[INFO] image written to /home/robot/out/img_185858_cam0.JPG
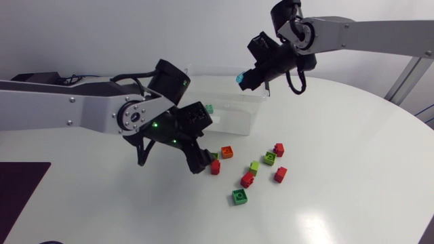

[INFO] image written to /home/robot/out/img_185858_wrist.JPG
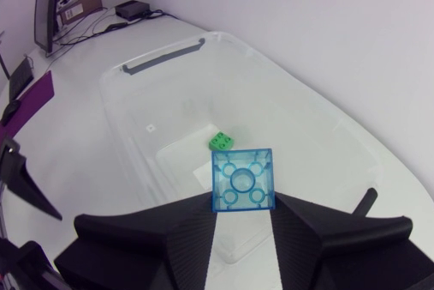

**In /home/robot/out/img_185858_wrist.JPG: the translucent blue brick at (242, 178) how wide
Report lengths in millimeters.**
32mm.

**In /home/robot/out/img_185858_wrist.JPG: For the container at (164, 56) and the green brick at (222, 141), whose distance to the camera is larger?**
The green brick.

